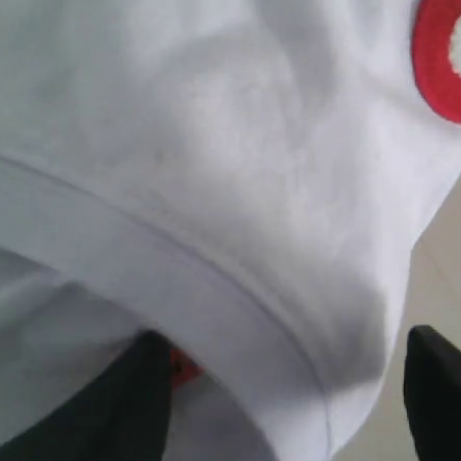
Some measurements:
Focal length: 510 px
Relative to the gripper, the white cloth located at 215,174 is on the left.
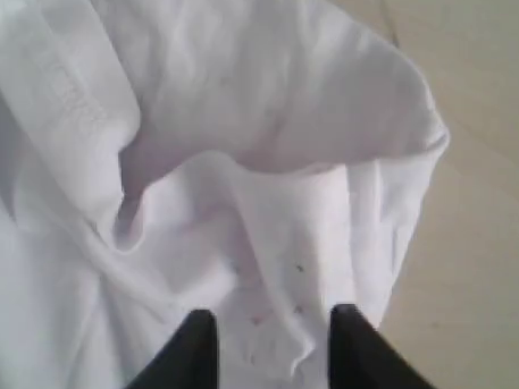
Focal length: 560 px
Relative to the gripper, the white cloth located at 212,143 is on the left.
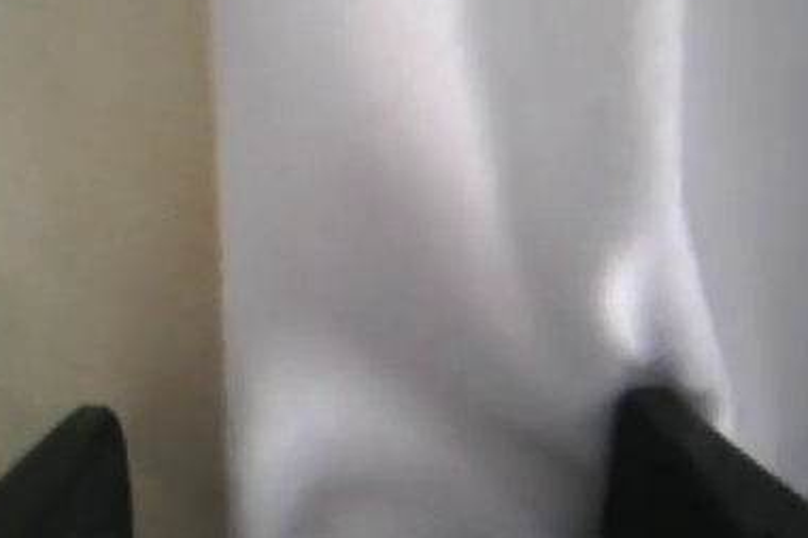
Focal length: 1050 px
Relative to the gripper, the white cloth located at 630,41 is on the right.
